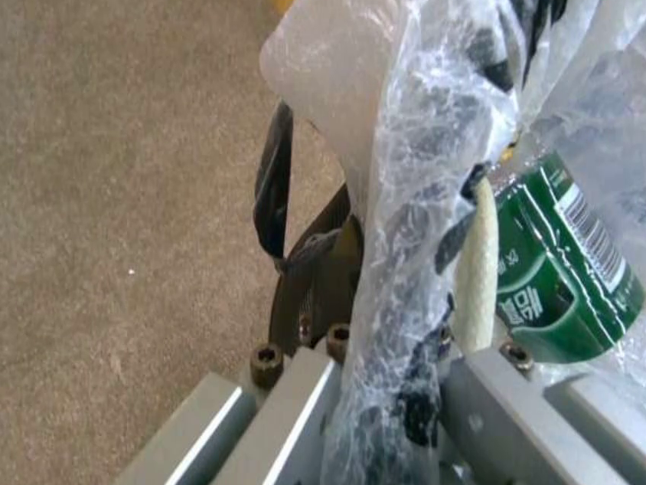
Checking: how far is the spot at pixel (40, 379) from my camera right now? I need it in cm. About 35.4 centimeters
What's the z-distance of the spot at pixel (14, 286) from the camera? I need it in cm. About 38.0 centimeters
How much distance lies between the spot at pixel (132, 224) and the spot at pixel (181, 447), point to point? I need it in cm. About 41.3 centimeters
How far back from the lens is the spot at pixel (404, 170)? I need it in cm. About 9.1 centimeters
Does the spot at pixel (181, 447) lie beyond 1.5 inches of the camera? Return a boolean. True
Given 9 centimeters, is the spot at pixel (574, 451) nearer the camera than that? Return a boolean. True
